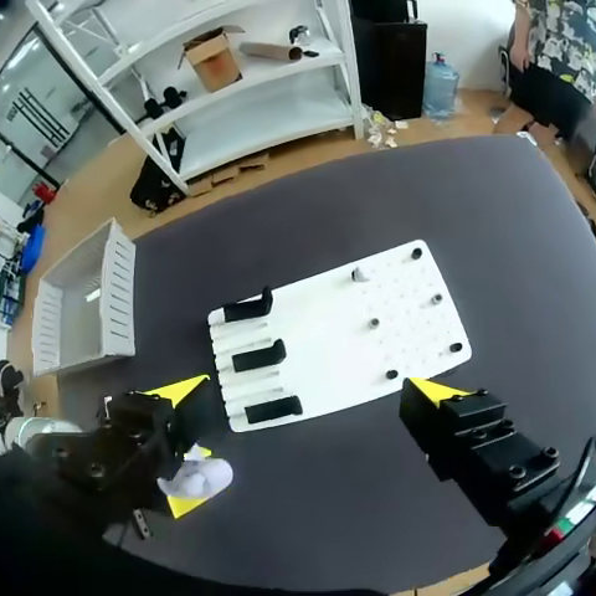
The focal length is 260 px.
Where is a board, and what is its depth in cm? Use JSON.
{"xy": [355, 324], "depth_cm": 29.5}
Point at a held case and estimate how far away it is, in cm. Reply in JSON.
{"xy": [203, 474], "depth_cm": 11.7}
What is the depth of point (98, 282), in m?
0.411
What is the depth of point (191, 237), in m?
0.392
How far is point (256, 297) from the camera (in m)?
0.329
